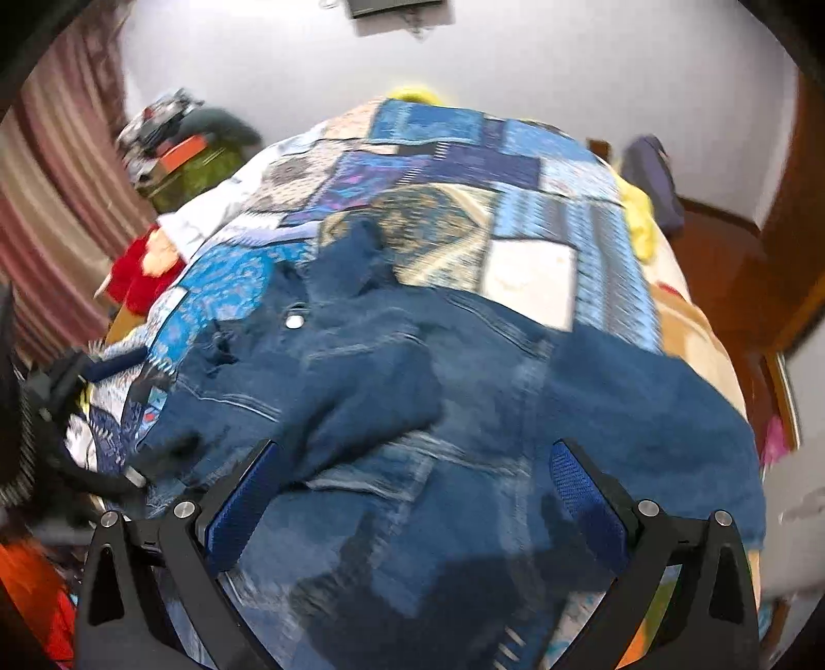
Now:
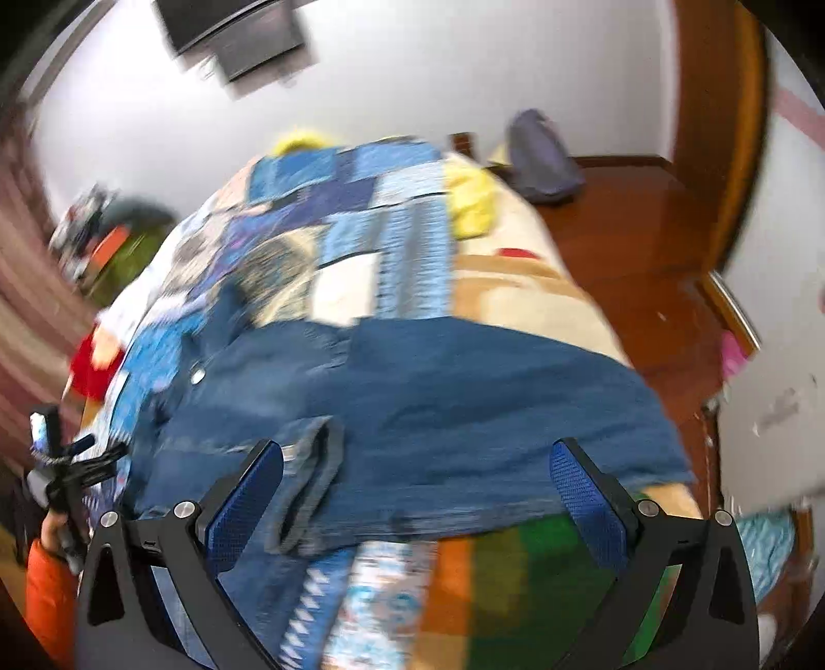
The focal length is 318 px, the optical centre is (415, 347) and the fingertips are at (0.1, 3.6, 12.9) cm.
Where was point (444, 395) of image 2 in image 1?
[672, 440]
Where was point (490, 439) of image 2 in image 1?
[687, 491]
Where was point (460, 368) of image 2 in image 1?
[682, 416]
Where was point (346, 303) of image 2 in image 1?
[531, 292]
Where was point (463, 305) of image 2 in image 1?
[669, 343]
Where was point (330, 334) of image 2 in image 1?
[522, 327]
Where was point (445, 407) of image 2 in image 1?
[672, 454]
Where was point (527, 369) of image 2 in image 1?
[717, 427]
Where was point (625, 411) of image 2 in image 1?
[751, 479]
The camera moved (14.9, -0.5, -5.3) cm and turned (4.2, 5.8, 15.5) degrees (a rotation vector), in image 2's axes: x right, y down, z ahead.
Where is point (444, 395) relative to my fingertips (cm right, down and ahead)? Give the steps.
Same point in image 1: (672, 440)
Lens distortion: too large to triangulate
Estimated depth ≈ 22.5 cm
Right of the camera = (x − centre x) × depth / focal length = (444 − 415) × 22.5 / 318 = 2.1 cm
Down from the camera = (y − centre y) × depth / focal length = (395 − 347) × 22.5 / 318 = 3.4 cm
Offset = (right, down, depth) − fingertips = (2.1, 3.4, 22.5) − (0.1, 3.6, 12.9) = (2.0, -0.2, 9.6) cm
Is that point where the fingertips would close? no
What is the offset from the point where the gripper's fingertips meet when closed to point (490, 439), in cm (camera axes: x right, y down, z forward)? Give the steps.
Same point in image 1: (687, 491)
Lens distortion: too large to triangulate
Estimated depth ≈ 21.3 cm
Right of the camera ≈ 5.3 cm
Down from the camera ≈ 6.5 cm
Offset = (right, down, depth) − fingertips = (5.3, 6.5, 21.3) − (0.1, 3.6, 12.9) = (5.2, 2.9, 8.4) cm
Is that point where the fingertips would close? no
